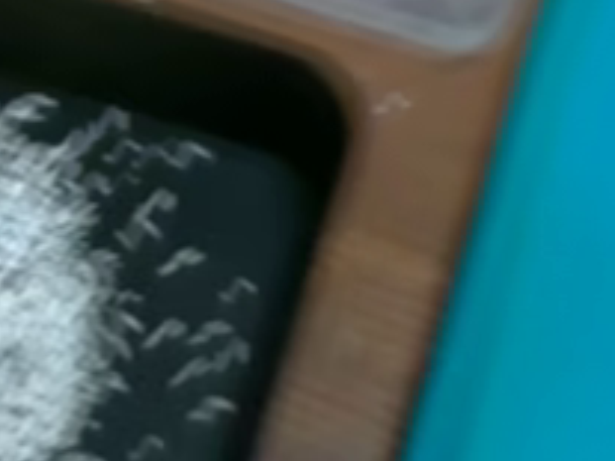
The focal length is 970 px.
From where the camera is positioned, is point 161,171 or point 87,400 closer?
point 87,400

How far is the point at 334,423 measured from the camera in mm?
257

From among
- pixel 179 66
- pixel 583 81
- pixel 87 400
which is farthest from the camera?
pixel 583 81

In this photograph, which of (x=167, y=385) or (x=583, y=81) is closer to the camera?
(x=167, y=385)

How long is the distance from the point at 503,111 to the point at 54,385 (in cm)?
16.9

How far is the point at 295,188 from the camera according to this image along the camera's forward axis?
295mm

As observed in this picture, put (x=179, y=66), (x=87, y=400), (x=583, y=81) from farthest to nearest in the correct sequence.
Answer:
(x=583, y=81) → (x=179, y=66) → (x=87, y=400)

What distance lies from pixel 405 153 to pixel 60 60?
10.8 cm

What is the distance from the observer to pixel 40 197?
28.5 cm

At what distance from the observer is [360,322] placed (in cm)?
27.6

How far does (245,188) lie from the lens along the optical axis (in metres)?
0.29

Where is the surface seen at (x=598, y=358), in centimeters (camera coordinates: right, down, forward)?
(8.5, 3.7, 27.5)

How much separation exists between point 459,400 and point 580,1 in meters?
0.16

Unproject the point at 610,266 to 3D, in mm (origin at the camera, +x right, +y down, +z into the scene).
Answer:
(93, 11, 292)

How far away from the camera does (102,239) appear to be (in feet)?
0.92

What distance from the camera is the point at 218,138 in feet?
0.99

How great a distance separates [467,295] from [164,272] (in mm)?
87

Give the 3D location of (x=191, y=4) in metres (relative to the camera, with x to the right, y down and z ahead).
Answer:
(-0.038, -0.074, 0.333)

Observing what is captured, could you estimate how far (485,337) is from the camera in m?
0.27

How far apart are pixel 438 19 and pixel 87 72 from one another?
4.68 inches

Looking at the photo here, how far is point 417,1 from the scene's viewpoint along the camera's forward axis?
0.34 meters

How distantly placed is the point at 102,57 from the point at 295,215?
73 millimetres

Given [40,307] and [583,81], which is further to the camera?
[583,81]
